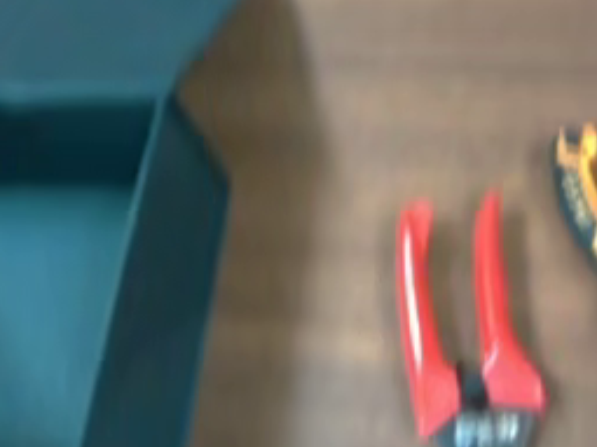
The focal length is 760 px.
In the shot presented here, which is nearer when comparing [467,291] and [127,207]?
[467,291]

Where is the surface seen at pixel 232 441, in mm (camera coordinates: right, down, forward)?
(-27, 92, 330)

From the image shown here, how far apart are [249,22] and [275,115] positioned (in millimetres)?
68

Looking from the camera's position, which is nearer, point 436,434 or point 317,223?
point 436,434

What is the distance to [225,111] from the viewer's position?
1.335 feet

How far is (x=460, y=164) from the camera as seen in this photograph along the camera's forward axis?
0.358 m

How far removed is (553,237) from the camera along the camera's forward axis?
33.1cm

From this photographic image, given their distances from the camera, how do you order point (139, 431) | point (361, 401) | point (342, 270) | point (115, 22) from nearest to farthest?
point (139, 431)
point (361, 401)
point (342, 270)
point (115, 22)

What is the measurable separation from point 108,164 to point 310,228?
0.104 m

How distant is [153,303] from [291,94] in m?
0.147

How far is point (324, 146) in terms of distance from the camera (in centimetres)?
38.2

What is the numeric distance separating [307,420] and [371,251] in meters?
0.080

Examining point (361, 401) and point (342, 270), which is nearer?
point (361, 401)

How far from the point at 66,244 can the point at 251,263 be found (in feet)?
0.327

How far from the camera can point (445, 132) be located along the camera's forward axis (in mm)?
368

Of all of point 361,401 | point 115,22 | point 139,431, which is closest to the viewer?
point 139,431

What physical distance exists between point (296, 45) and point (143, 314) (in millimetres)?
185

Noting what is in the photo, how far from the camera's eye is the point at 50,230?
39.9 cm

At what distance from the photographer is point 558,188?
33.0 centimetres

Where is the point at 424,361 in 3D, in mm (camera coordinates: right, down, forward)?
(51, 55, 307)

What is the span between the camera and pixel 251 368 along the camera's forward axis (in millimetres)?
342

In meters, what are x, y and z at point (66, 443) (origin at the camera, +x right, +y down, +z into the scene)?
(-0.101, 0.096, 0.347)

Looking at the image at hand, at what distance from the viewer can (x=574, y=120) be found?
352 mm
